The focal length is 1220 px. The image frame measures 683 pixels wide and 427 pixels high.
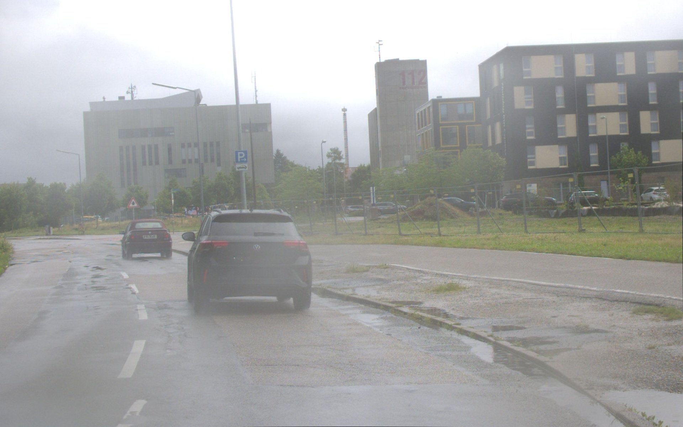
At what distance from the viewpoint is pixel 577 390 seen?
10122mm

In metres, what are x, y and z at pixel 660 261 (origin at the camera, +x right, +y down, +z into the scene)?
(5.90, 0.94, 22.35)

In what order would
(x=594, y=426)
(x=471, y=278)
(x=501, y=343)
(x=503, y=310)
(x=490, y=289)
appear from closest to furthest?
(x=594, y=426) → (x=501, y=343) → (x=503, y=310) → (x=490, y=289) → (x=471, y=278)

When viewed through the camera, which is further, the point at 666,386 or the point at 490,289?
the point at 490,289

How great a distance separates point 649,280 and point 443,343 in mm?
6535

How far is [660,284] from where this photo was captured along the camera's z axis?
1805 cm

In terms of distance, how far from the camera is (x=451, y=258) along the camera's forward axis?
29.5 metres

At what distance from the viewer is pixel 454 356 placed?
41.0ft

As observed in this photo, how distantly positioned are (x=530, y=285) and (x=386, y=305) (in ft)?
9.31

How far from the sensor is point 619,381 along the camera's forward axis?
10.3m

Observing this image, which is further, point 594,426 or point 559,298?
point 559,298

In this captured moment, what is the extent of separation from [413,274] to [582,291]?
25.7 feet

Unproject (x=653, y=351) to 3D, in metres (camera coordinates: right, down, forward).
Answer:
(3.10, 1.39, 12.02)

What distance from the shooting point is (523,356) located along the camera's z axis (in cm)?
1224

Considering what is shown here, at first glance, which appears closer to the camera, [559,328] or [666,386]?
[666,386]

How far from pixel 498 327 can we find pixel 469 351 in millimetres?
2272

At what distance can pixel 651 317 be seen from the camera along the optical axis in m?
14.9

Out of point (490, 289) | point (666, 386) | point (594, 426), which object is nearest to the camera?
point (594, 426)

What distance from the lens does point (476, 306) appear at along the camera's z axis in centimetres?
1812

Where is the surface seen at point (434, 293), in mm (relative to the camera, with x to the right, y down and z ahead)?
(1637, 1429, 20966)

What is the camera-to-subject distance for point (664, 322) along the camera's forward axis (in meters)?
14.3

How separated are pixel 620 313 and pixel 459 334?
92.3 inches

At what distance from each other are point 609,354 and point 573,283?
798cm
